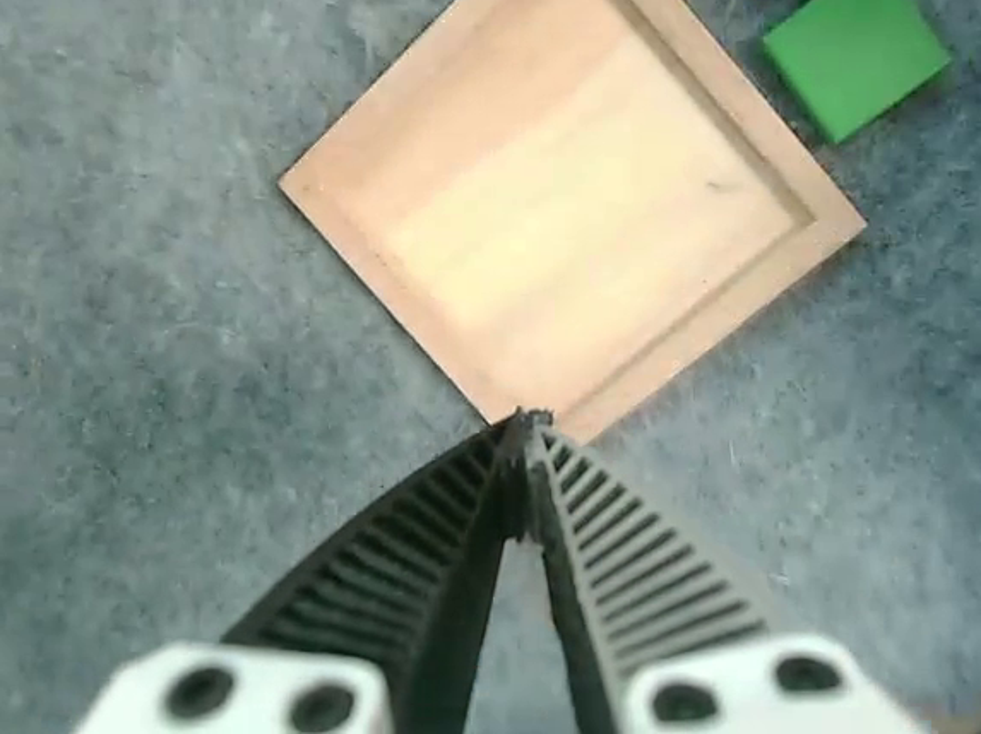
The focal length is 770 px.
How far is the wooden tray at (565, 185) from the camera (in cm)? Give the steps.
True size ~ 12.0 cm
Opposite edges: (428, 30), (702, 353)
Size in the image = sqrt((702 - 428)**2 + (353 - 30)**2) = 424 px
Depth = focal length * true size / size in the image = 770 * 12.0 / 424 = 21.8 cm
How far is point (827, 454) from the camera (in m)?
0.231
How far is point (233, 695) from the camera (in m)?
0.070
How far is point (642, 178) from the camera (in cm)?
22.2
